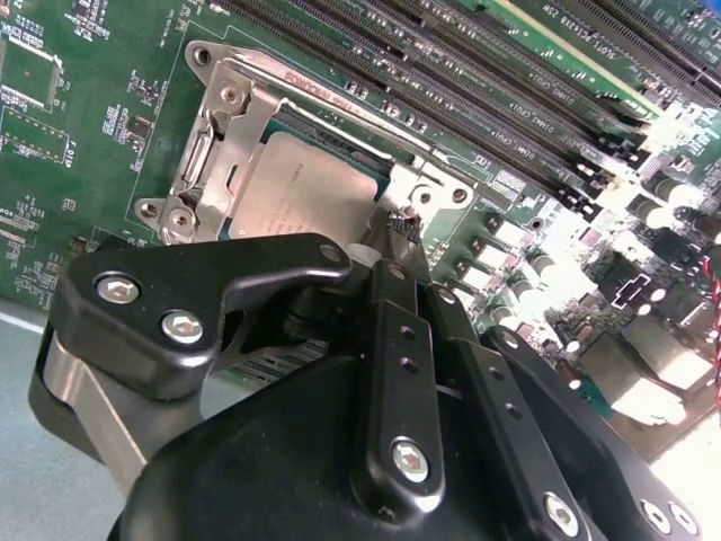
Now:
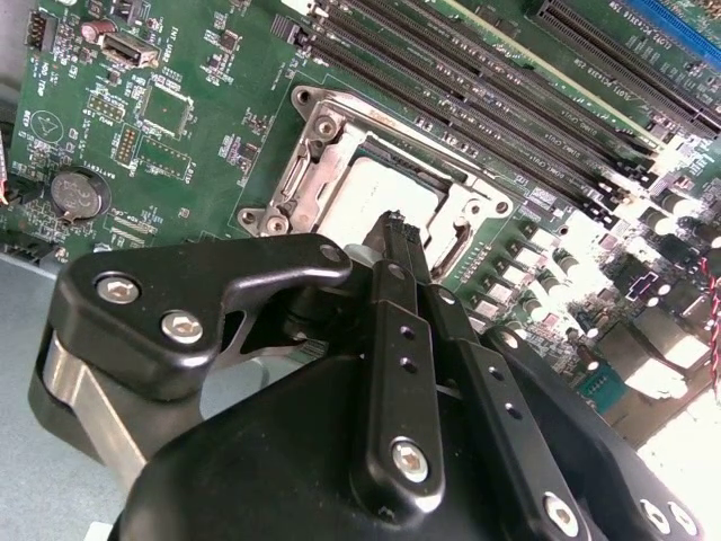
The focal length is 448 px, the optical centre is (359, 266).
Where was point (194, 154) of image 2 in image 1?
[72, 131]
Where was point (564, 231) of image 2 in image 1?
[537, 225]
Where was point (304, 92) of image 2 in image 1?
[203, 50]
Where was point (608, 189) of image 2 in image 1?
[589, 172]
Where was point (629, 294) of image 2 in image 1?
[615, 301]
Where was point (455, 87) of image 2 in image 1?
[393, 42]
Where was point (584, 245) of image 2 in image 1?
[561, 241]
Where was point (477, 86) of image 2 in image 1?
[420, 40]
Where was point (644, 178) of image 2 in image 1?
[633, 157]
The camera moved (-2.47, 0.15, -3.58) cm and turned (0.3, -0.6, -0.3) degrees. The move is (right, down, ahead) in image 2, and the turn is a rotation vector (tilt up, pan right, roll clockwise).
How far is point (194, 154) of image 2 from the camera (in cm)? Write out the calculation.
In image 1: (72, 131)
Lens distortion: small
With the camera's turn undone = (72, 131) rotated by (-0.3, 0.6, 0.3) degrees = (80, 133)
Parallax in x = 80 - 194 = -114 px
Pixels from centre = 80 - 359 = -279 px
Depth = (focal length · move right - pixels from centre · move ahead) / parallax = (448 · (-2.47) - (-279) · (-3.58)) / (-114) = (-1106.56 - 998.82) / (-114) = -2105.38 / (-114) = 18.5 cm
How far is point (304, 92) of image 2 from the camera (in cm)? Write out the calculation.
In image 1: (203, 50)
Lens distortion: small
With the camera's turn undone = (203, 50) rotated by (-0.3, 0.6, 0.3) degrees = (210, 53)
Parallax in x = 210 - 304 = -94 px
Pixels from centre = 210 - 359 = -149 px
Depth = (focal length · move right - pixels from centre · move ahead) / parallax = (448 · (-2.47) - (-149) · (-3.58)) / (-94) = (-1106.56 - 533.42) / (-94) = -1639.98 / (-94) = 17.4 cm
